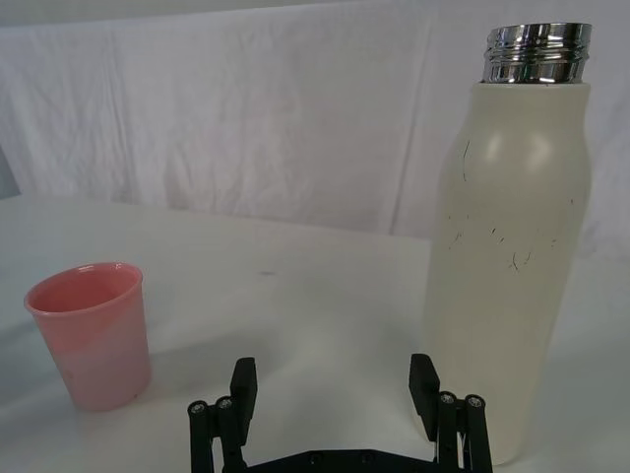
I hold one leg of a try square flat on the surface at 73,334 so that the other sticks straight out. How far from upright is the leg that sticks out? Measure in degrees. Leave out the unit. 81
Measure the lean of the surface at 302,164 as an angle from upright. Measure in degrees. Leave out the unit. 0
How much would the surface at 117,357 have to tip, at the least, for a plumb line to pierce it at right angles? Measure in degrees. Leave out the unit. 85
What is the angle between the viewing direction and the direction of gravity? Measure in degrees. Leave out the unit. 68
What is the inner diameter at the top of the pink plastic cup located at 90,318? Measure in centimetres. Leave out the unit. 6.1
